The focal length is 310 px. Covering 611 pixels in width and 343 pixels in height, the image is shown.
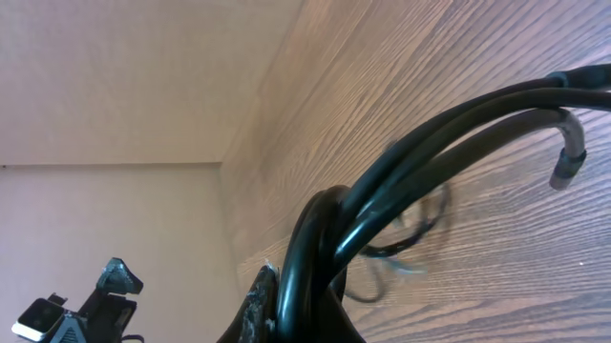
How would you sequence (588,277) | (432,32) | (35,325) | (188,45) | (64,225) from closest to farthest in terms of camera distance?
1. (588,277)
2. (432,32)
3. (35,325)
4. (188,45)
5. (64,225)

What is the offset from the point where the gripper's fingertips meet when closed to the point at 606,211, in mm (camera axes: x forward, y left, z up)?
(123, -216, 5)

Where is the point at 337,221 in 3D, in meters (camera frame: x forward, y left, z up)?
(0.074, -0.008, -0.012)

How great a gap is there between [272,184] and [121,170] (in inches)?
24.96

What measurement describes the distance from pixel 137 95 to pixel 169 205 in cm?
47.8

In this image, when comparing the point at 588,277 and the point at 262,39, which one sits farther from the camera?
the point at 262,39

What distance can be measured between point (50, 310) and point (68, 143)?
0.54m

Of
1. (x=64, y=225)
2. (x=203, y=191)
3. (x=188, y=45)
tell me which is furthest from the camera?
(x=203, y=191)

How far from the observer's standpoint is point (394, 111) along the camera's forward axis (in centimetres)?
38.9

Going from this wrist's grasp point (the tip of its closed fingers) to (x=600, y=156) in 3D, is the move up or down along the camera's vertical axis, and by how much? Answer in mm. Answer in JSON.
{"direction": "up", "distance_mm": 44}

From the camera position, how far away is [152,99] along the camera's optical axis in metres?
0.74

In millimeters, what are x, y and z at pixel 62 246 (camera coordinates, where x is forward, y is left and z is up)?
(894, 700, -223)

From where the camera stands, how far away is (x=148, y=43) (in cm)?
58.5

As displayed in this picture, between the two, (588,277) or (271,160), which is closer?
(588,277)

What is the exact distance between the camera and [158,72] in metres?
0.66

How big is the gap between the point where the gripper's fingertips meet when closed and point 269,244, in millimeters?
706

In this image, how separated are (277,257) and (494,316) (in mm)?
514

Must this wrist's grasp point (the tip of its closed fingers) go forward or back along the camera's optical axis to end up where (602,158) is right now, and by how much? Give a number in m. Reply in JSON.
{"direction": "forward", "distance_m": 0.123}

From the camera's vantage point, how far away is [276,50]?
68.2cm

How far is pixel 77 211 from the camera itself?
0.95m

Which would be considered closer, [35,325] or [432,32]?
[432,32]

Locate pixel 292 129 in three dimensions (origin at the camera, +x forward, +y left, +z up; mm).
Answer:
(639, 21, 84)

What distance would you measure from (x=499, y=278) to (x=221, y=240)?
0.96m

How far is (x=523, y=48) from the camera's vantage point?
0.26 meters

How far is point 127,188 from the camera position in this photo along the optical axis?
1045 millimetres

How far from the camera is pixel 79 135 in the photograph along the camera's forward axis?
0.80 m

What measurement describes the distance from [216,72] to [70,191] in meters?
0.66
